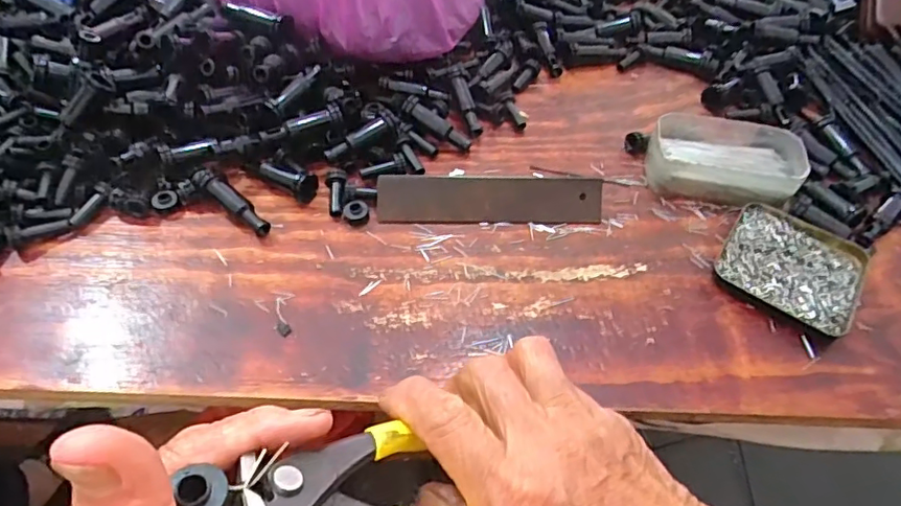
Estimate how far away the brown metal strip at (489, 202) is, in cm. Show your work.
Endpoints: (376, 199), (602, 199)
Actual size ≈ 17.6 cm
Size in the image = 602 − 376 = 226 px
Focal length ≈ 590 px
Depth = focal length × actual size ÷ size in the image = 590 × 17.6 ÷ 226 = 45.9 cm
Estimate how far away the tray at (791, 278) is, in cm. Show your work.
Endpoints: (726, 237), (859, 304)
Actual size ≈ 11.1 cm
Size in the image = √((859 − 726)² + (304 − 237)²) = 149 px
Depth = focal length × actual size ÷ size in the image = 590 × 11.1 ÷ 149 = 44.0 cm
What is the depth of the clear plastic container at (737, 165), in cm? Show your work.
Endpoints: (646, 151), (810, 171)
Actual size ≈ 14.0 cm
Size in the image = √((810 − 646)² + (171 − 151)²) = 165 px
Depth = focal length × actual size ÷ size in the image = 590 × 14.0 ÷ 165 = 50.1 cm
